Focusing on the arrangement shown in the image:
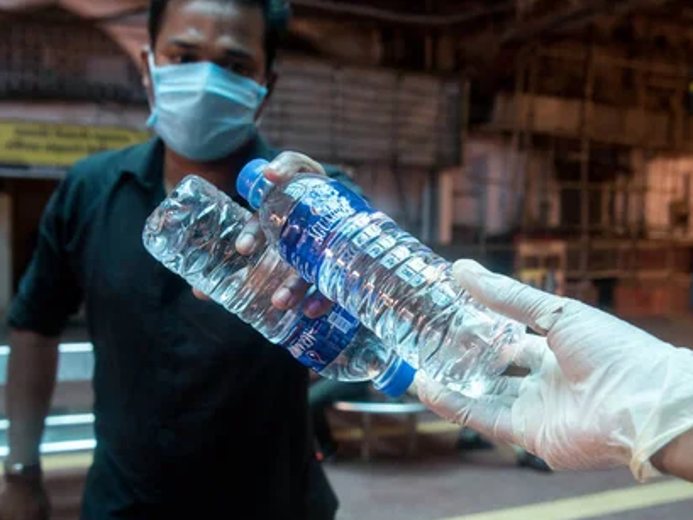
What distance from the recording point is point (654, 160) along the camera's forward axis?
50.3 ft

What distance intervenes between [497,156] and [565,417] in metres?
13.3

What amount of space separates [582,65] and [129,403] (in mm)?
14471

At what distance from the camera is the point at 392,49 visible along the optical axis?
1254 cm

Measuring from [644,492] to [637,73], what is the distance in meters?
12.6

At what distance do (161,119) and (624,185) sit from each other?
1459 cm

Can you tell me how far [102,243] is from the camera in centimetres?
157

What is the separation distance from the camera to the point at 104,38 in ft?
35.5

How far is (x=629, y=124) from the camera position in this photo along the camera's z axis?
14723 millimetres

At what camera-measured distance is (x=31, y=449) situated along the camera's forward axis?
1786mm

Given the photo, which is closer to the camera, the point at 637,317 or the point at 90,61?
the point at 90,61

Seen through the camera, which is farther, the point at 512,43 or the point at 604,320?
the point at 512,43

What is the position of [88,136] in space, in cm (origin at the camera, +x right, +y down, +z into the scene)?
(-363, -174, 1051)

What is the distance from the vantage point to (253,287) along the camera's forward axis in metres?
1.73

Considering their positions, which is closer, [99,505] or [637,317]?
[99,505]

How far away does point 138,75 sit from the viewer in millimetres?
11017

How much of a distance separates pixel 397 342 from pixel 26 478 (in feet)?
3.21

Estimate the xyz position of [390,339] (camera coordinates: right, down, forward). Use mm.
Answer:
(97, 173, 1549)

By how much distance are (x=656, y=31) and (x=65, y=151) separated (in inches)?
472

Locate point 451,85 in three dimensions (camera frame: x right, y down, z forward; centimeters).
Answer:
(187, -308, 1269)

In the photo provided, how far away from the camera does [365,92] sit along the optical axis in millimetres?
12049

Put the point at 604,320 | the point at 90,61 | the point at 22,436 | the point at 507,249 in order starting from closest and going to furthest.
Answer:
the point at 604,320, the point at 22,436, the point at 90,61, the point at 507,249

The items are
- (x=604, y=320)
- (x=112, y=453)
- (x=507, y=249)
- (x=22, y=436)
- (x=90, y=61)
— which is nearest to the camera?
(x=604, y=320)
